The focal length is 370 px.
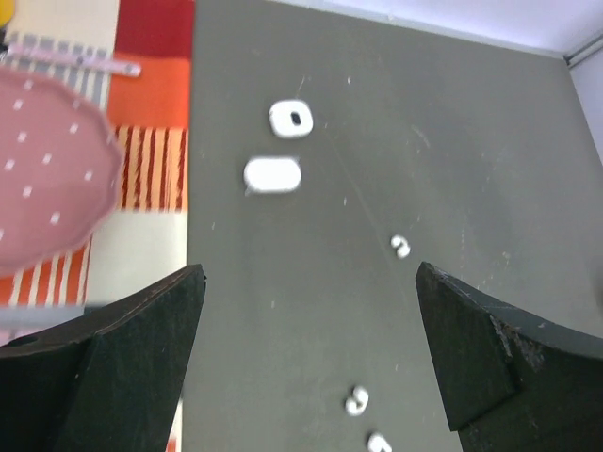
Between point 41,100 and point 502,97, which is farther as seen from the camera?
point 502,97

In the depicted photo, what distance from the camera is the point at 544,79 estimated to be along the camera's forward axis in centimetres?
71.9

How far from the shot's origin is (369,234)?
47.1cm

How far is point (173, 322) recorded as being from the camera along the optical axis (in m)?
0.120

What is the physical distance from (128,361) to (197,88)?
1.331 feet

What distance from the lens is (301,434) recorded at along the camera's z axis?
37.6cm

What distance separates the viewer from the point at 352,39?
553 mm

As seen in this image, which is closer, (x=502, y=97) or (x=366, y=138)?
(x=366, y=138)

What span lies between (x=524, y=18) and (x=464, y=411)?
0.801 meters

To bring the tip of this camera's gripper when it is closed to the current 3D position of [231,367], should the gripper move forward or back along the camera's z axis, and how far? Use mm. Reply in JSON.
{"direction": "forward", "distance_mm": 219}

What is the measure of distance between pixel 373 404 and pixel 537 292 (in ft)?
1.072

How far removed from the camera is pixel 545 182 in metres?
0.633

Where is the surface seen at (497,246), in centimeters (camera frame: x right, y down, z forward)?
(28.6, 2.9, 54.9)

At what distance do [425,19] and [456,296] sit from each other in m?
0.657

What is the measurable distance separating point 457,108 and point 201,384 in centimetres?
54.9

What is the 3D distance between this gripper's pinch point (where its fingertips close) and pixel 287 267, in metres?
0.272

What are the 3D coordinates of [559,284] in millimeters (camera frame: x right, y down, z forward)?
(401, 92, 578)

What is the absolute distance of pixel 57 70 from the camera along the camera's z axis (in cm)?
37.8

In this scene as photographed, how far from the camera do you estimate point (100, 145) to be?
1.196ft

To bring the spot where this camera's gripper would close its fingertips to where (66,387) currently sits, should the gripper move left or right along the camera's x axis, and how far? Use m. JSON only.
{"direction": "left", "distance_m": 0.046}

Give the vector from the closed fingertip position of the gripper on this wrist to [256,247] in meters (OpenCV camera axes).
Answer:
(-0.056, 0.004, 0.262)

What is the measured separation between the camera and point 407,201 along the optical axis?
508mm

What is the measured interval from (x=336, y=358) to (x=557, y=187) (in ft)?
1.692

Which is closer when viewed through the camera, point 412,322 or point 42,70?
point 42,70

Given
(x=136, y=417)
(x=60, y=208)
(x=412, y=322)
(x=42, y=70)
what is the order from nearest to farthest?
(x=136, y=417)
(x=60, y=208)
(x=42, y=70)
(x=412, y=322)

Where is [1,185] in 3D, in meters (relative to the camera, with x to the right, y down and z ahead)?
(-0.274, -0.037, 0.327)

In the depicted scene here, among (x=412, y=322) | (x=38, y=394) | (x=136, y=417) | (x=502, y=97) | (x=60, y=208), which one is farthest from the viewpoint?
(x=502, y=97)
